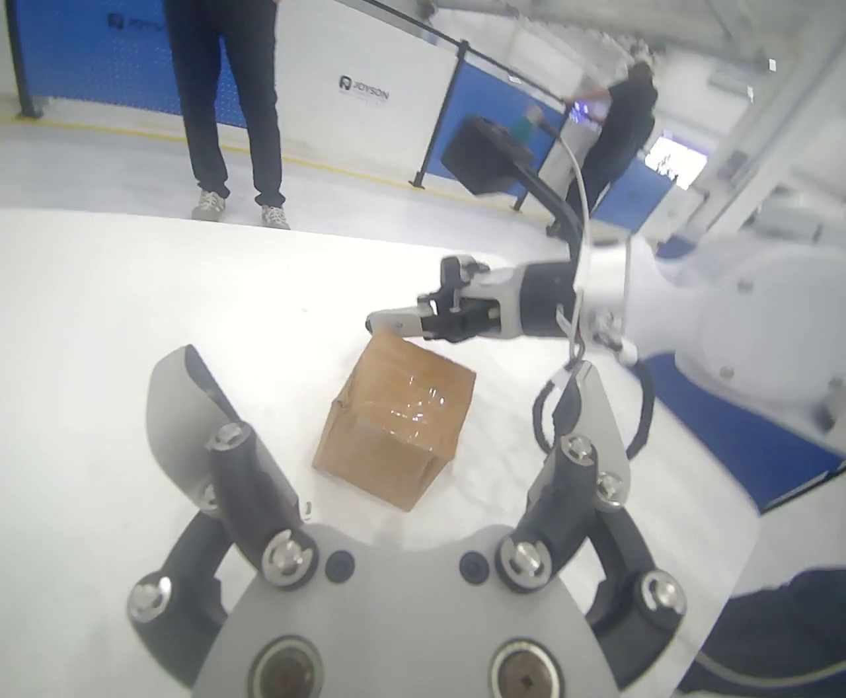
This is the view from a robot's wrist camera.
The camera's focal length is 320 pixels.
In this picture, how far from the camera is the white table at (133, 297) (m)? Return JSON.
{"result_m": 0.275}

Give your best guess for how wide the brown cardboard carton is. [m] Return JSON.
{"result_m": 0.074}

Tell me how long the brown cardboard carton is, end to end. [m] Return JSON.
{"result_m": 0.107}

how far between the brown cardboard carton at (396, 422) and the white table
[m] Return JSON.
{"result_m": 0.276}

